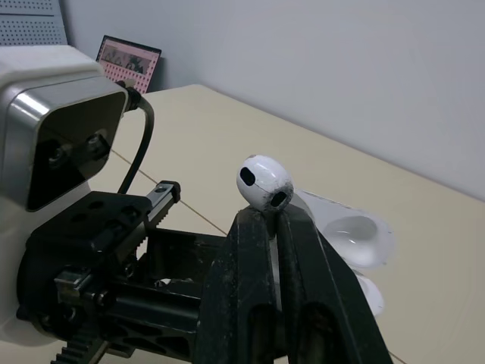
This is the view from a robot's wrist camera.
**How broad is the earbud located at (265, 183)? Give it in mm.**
18

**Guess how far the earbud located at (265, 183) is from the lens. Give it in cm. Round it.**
9

